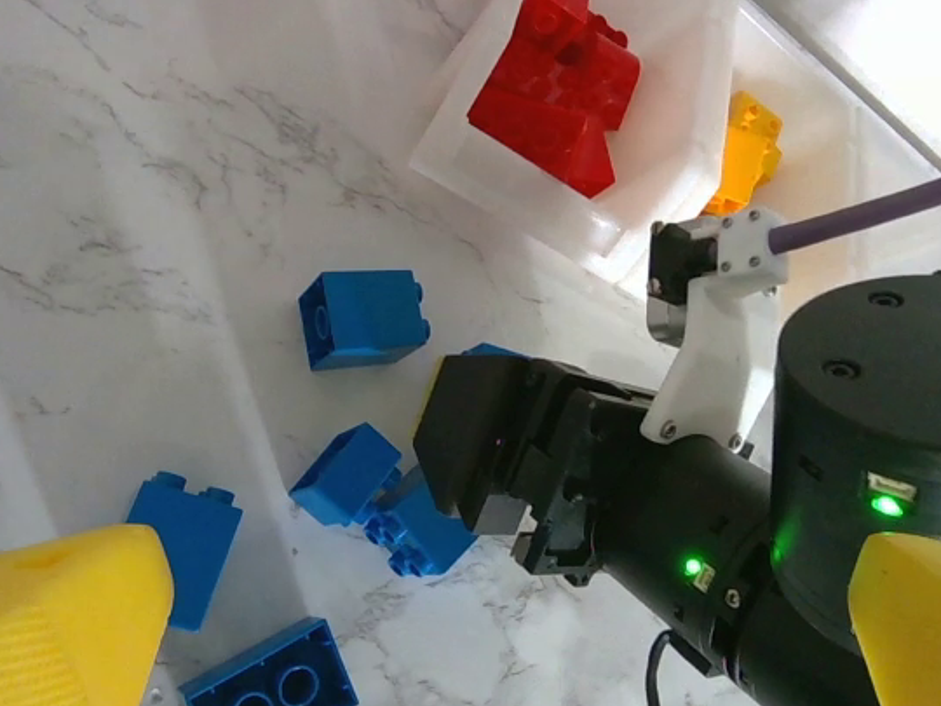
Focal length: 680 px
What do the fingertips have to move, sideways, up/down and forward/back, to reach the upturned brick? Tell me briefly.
7.8 centimeters left, 13.2 centimeters down and 6.9 centimeters forward to reach the upturned brick.

